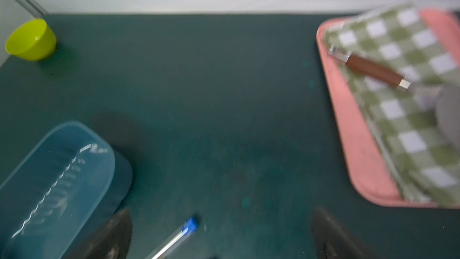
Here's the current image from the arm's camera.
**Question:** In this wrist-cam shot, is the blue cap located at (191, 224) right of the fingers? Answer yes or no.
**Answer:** No.

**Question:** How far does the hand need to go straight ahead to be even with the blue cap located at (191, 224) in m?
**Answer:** 0.110 m.

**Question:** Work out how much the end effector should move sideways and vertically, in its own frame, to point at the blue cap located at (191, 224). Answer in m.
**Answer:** Left 0.040 m; down 0.163 m.

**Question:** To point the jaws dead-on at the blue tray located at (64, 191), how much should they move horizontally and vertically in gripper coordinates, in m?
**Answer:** Left 0.277 m; down 0.172 m.

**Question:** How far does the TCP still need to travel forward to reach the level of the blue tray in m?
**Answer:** 0.172 m.

